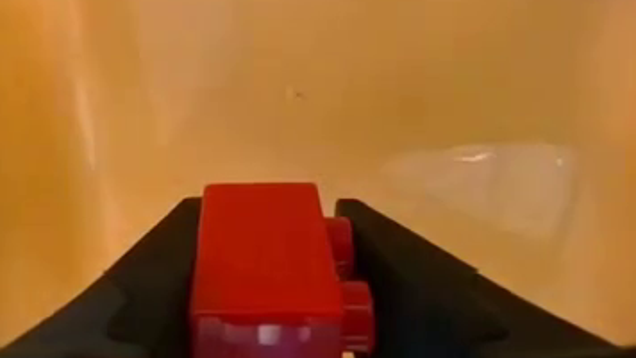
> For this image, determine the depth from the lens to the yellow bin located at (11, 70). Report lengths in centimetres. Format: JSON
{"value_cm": 12.4}
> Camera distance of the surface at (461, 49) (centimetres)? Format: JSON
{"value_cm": 11.5}
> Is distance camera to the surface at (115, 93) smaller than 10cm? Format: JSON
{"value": false}
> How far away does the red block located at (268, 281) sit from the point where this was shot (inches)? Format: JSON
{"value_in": 2.9}
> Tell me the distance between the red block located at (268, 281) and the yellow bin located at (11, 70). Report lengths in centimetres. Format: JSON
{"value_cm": 9.0}
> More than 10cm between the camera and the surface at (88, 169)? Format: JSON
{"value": true}
